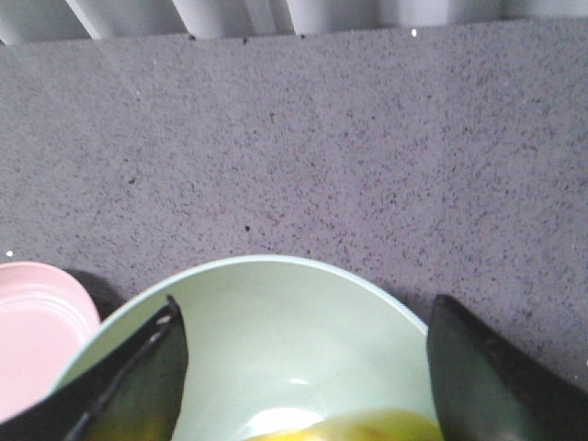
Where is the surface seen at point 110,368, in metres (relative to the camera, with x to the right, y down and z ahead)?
(-0.035, 0.030, 0.085)

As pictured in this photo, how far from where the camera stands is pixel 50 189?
0.429 m

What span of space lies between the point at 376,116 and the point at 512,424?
334 mm

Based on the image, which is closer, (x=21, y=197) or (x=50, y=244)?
(x=50, y=244)

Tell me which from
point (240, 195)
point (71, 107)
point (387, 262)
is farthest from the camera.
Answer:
point (71, 107)

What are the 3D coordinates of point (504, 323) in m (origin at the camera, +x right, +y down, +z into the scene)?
(0.122, 0.067, 0.267)

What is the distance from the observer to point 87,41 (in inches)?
22.49

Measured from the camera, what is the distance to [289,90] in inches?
16.92

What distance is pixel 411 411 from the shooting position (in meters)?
0.210

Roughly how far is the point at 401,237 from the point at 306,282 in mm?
121

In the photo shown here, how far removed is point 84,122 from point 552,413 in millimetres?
503

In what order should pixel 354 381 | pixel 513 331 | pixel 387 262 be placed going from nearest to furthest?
pixel 354 381 < pixel 513 331 < pixel 387 262

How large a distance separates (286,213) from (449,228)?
120mm

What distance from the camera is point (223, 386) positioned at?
257mm

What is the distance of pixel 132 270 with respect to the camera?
1.149 feet

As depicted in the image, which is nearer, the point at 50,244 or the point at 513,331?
the point at 513,331

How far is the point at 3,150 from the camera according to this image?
0.482m

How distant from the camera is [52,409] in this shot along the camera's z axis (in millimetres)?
73

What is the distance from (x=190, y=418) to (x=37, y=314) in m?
0.166

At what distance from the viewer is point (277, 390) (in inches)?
10.26

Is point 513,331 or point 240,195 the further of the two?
point 240,195

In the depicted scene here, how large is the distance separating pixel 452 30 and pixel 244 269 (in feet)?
1.082

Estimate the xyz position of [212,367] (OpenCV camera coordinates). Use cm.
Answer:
(-4.8, 8.7, 25.3)
